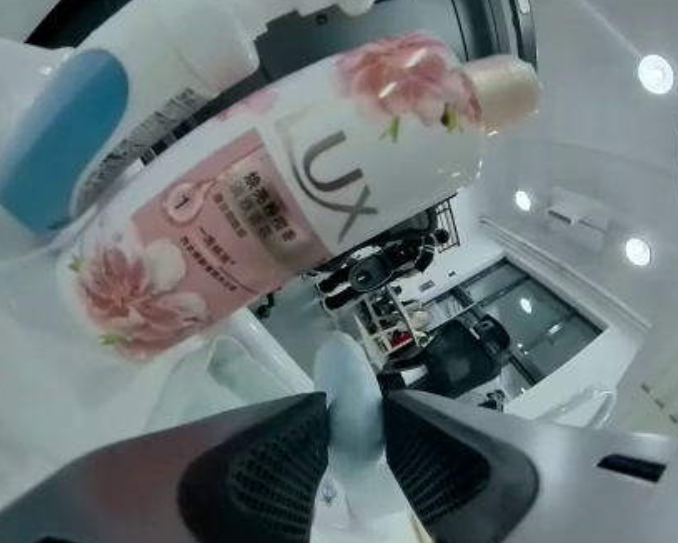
- the surface at (x=363, y=443) to the surface at (x=463, y=348) straight line: 5 ft
- distance from camera to the surface at (x=542, y=230): 16 ft
- the surface at (x=365, y=458) vs the surface at (x=463, y=348) farther: The surface at (x=463, y=348)
- the surface at (x=582, y=347) depth value: 11 ft
